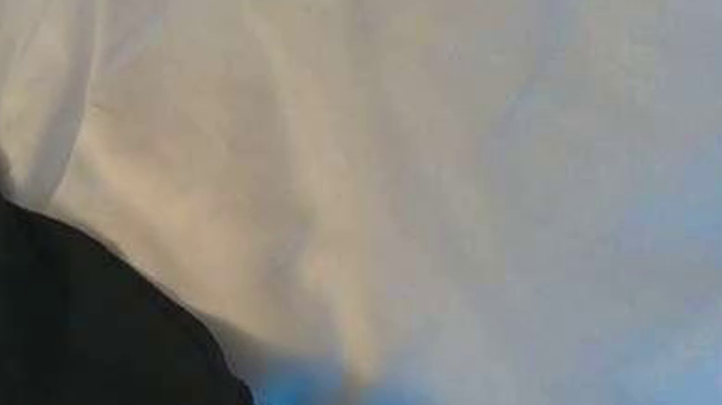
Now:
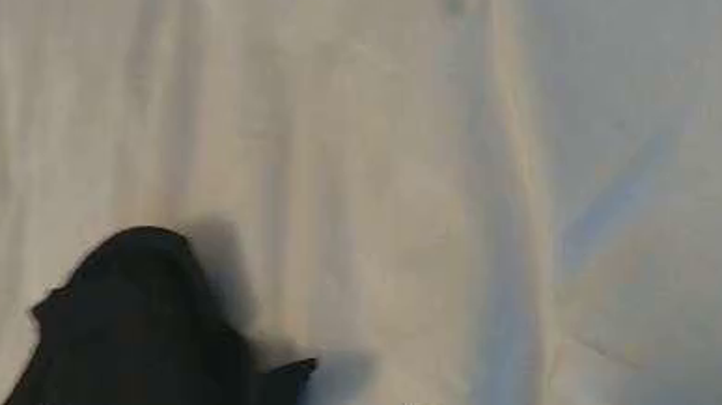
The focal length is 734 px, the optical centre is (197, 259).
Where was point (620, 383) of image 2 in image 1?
[106, 125]
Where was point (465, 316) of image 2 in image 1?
[49, 107]
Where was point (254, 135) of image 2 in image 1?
out of view
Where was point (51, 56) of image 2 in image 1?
out of view
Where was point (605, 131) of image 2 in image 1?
[140, 3]
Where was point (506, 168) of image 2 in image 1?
[92, 26]
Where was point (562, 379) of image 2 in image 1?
[83, 129]
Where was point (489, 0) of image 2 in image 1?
out of view
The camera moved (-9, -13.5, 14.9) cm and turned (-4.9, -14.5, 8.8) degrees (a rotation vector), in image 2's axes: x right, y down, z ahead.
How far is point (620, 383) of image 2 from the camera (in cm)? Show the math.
Same point in image 1: (106, 125)
Lens distortion: small
Without the rotation = (106, 125) rotated by (4.9, 14.5, -8.8) degrees = (267, 61)
Parallax in x = 267 - 620 = -353 px
Pixels from centre = 267 - 197 = 70 px
Depth = (focal length · move right - pixels from centre · move ahead) / parallax = (734 · (-9) - 70 · 14.9) / (-353) = (-6606 - 1043) / (-353) = -7649 / (-353) = 21.7 cm
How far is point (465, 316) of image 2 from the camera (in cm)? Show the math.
Same point in image 1: (49, 107)
Lens distortion: small
Without the rotation = (49, 107) rotated by (4.9, 14.5, -8.8) degrees = (209, 55)
Parallax in y = 55 - 316 = -261 px
Pixels from centre = 55 - 259 = -204 px
Depth = (focal length · move down - pixels from centre · move ahead) / parallax = (734 · (-13.5) - (-204) · 14.9) / (-261) = (-9909 - (-3039.6)) / (-261) = -6869.4 / (-261) = 26.3 cm
